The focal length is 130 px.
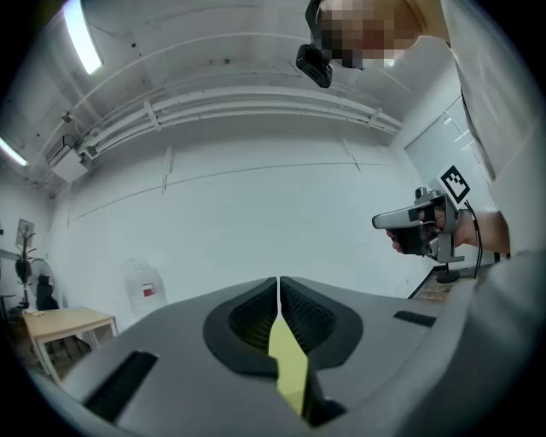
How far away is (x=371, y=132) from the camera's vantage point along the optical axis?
2.13 meters

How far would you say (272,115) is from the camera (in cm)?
173.8

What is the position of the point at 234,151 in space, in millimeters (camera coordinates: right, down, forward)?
(-489, -790, 1409)

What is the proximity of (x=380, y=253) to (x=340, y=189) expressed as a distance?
934 mm

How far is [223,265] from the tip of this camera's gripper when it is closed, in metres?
1.08

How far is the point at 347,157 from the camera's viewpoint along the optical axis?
1670 millimetres

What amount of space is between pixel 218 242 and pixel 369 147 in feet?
9.35

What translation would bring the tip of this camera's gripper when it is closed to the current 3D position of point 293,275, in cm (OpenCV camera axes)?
(15.1, 45.8, 96.0)

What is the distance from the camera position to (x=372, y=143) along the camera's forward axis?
1.97m

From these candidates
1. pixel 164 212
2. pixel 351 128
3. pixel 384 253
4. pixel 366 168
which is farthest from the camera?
pixel 351 128

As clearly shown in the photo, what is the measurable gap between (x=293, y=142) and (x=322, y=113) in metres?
0.56

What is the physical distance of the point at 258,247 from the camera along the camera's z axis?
1112mm

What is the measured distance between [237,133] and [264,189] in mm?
948

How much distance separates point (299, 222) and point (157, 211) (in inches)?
58.22

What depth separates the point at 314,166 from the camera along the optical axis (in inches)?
59.08

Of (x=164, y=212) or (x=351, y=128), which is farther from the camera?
(x=351, y=128)

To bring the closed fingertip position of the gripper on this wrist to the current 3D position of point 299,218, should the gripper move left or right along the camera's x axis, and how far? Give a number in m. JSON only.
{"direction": "right", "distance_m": 0.229}

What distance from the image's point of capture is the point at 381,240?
1.32 m

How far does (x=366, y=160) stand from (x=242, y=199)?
6.568 ft

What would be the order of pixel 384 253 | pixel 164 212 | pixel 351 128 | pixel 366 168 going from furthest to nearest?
1. pixel 351 128
2. pixel 366 168
3. pixel 384 253
4. pixel 164 212

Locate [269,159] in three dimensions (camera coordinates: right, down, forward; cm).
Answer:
(-6.8, -68.3, 143.4)

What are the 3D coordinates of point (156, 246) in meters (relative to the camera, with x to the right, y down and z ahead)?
(-1.140, 0.280, 0.968)

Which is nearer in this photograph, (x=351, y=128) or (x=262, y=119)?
(x=262, y=119)

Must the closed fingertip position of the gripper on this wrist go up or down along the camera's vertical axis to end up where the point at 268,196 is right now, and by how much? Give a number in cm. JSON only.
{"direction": "up", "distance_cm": 26.0}

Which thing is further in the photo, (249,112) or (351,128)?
(351,128)

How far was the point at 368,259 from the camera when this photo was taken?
1.22 meters

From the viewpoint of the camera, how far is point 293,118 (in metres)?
1.79
